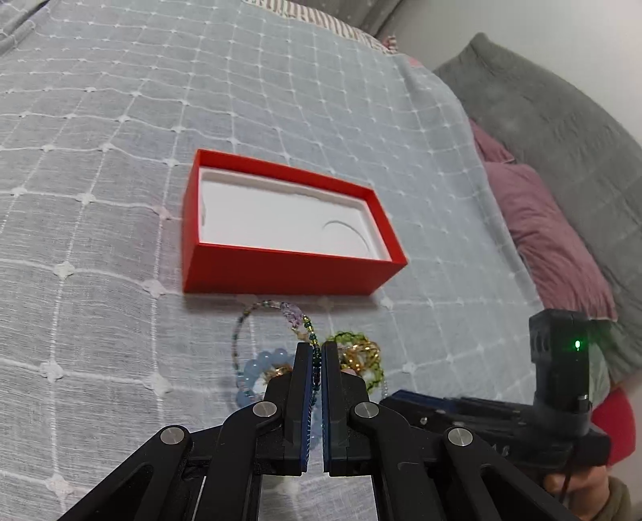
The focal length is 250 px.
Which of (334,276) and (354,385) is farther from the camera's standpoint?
(334,276)

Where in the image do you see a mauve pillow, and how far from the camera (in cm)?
(545,237), 58.6 cm

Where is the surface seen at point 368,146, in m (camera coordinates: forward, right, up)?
(0.545, 0.094, 0.243)

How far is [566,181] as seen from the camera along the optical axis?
29.88 inches

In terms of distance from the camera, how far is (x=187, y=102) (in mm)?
331

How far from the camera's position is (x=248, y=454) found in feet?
0.203

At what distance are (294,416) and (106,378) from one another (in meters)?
0.133

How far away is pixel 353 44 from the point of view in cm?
69.0

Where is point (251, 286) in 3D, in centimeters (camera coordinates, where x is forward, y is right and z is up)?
(21.7, -5.3, -1.3)

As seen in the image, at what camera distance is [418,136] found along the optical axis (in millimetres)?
678

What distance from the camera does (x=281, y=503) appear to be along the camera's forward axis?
0.454ft

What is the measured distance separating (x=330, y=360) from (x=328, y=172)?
13.27 inches

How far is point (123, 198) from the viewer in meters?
0.204

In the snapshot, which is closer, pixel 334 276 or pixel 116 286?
pixel 116 286

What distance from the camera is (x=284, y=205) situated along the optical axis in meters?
0.242

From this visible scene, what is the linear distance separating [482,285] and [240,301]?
15.63 inches

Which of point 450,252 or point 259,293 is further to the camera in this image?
point 450,252

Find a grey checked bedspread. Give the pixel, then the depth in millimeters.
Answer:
(100, 180), 199 millimeters

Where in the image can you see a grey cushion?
(562,132)

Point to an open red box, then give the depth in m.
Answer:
(280, 276), 0.216 m

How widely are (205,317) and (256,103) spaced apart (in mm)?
388
